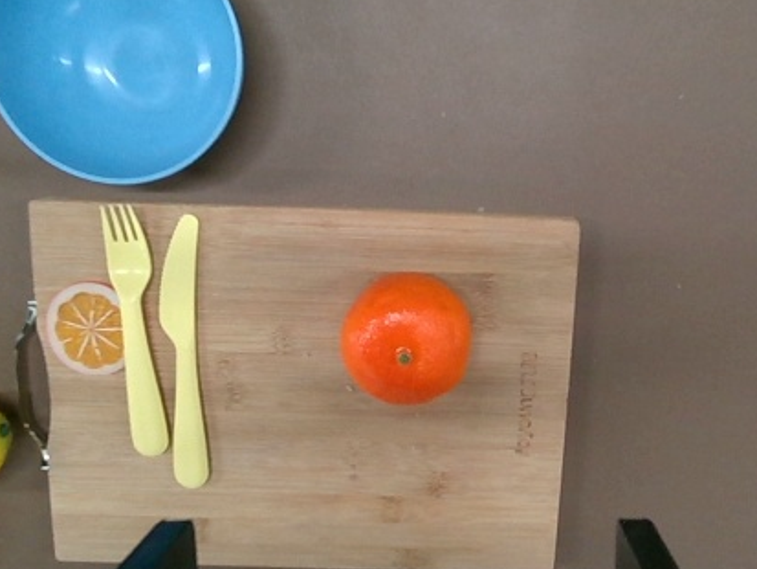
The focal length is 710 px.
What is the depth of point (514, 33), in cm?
42.4
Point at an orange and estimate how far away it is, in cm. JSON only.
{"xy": [407, 323], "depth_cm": 38.2}
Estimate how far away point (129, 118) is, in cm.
41.0
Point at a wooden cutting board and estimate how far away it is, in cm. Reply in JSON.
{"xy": [330, 478], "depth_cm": 45.7}
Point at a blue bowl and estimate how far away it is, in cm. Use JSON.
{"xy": [110, 48], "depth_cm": 40.5}
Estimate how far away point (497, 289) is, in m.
0.437
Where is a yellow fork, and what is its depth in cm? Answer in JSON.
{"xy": [127, 250], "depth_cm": 42.1}
